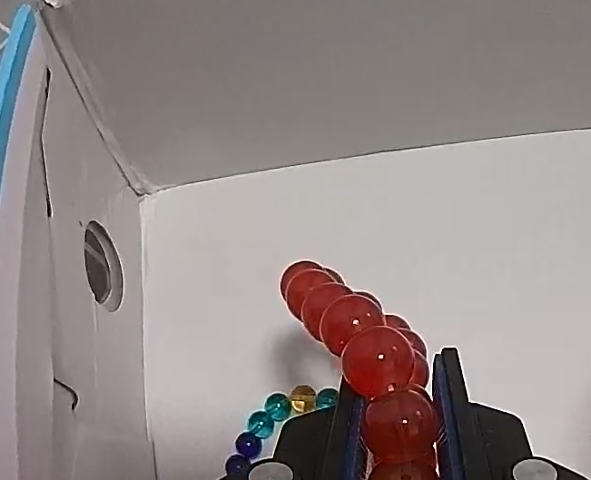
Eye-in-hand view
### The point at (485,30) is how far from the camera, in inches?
7.7

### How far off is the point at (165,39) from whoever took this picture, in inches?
7.2

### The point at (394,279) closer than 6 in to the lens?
no

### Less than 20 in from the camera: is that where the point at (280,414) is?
yes

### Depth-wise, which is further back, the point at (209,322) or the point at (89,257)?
point at (209,322)

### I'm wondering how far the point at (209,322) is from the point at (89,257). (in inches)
2.3

